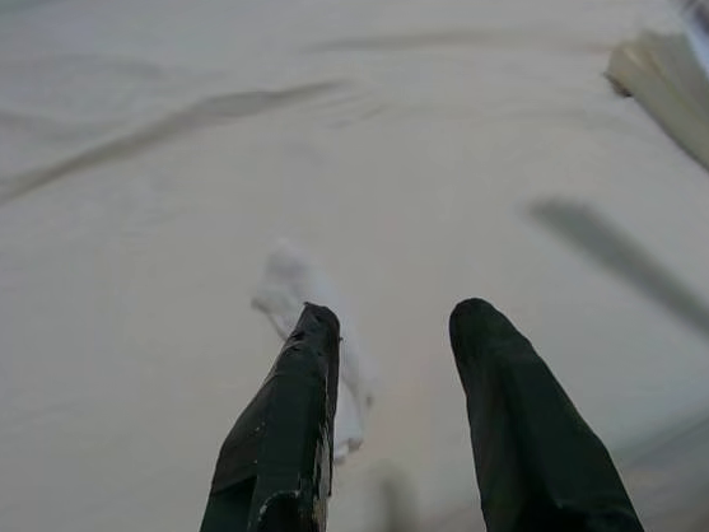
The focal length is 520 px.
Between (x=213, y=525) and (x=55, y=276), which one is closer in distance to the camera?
(x=213, y=525)

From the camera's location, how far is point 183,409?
25.8cm

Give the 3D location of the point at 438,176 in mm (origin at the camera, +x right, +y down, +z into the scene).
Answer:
(54, -58, 346)

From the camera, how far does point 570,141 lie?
34.6cm

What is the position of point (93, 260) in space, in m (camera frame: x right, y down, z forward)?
(-0.177, -0.004, 0.354)

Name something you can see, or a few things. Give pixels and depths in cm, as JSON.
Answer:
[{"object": "crumpled white tissue", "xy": [288, 276], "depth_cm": 30.6}]

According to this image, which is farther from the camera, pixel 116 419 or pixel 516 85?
pixel 516 85

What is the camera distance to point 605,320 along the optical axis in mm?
251

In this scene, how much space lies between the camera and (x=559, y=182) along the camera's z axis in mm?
321

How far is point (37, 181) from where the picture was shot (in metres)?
0.444

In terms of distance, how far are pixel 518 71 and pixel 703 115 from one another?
141mm

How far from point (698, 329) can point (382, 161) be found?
212 millimetres

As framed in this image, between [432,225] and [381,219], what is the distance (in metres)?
0.032

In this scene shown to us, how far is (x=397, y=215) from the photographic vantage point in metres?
0.326

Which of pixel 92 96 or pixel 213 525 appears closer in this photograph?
pixel 213 525

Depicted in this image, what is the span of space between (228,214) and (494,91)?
0.221 meters

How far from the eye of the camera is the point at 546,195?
31.5cm

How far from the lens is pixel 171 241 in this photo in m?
0.353
